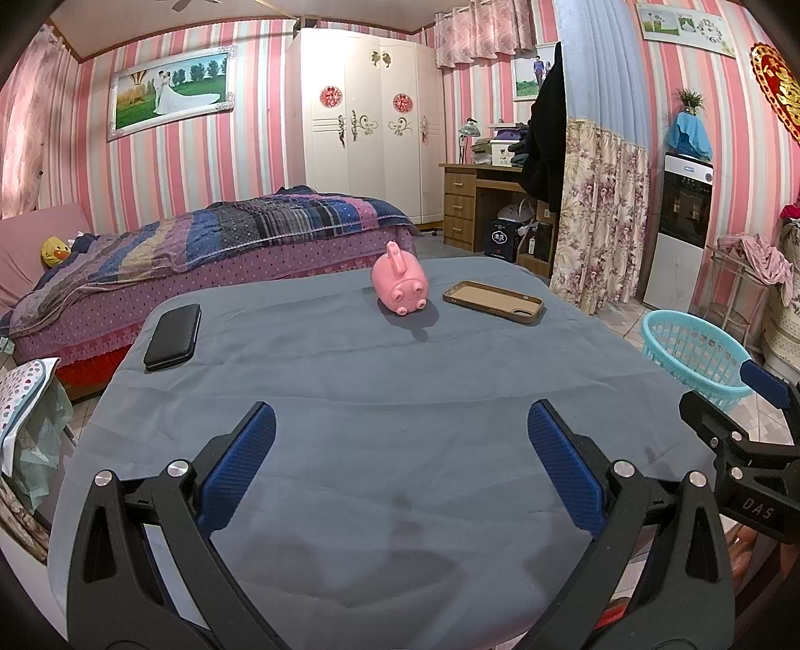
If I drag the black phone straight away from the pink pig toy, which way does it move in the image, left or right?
left

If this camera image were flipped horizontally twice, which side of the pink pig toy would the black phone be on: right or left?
left

